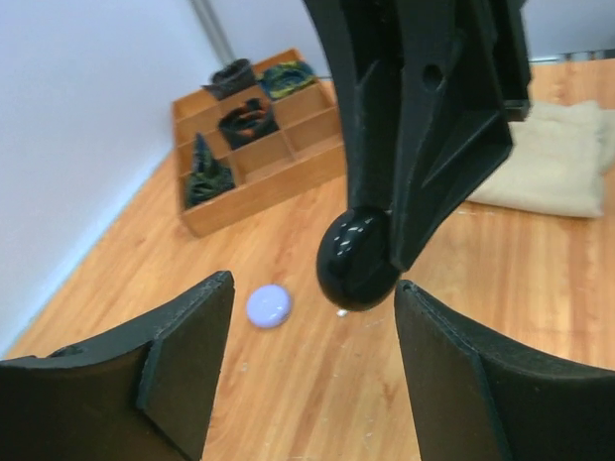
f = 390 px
the case at pixel (354, 260) depth value: 0.159 meters
proximity winner the spot at pixel (450, 170) vs the spot at pixel (580, 169): the spot at pixel (450, 170)
the spot at pixel (444, 95) → the case at pixel (354, 260) length: 0.073 meters
true distance the spot at pixel (450, 170) to the spot at pixel (141, 162): 0.661 meters
the spot at pixel (23, 21) camera depth: 0.525 meters
the spot at pixel (243, 331) depth: 0.423 meters
which farther the spot at pixel (444, 95) or the spot at pixel (141, 162): the spot at pixel (141, 162)
